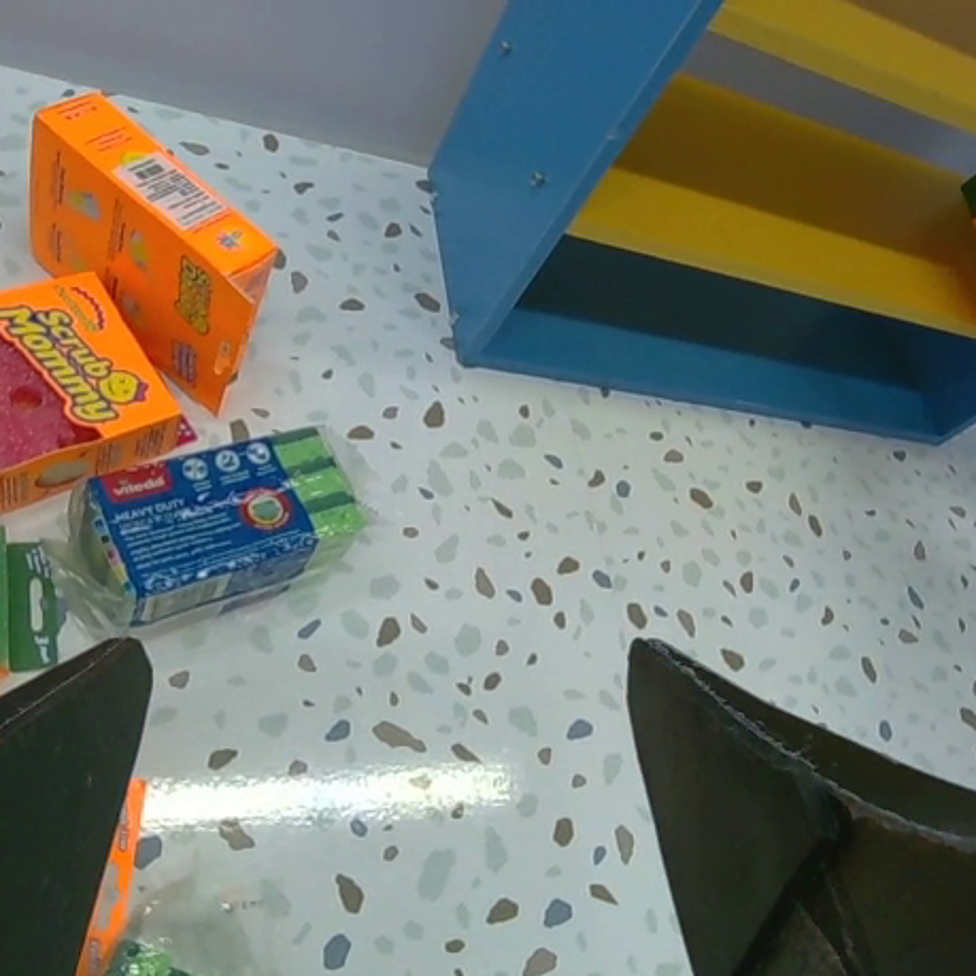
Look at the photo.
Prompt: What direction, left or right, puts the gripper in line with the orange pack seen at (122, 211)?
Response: left

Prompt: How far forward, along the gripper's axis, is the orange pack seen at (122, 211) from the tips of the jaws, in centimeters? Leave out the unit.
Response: 31.9

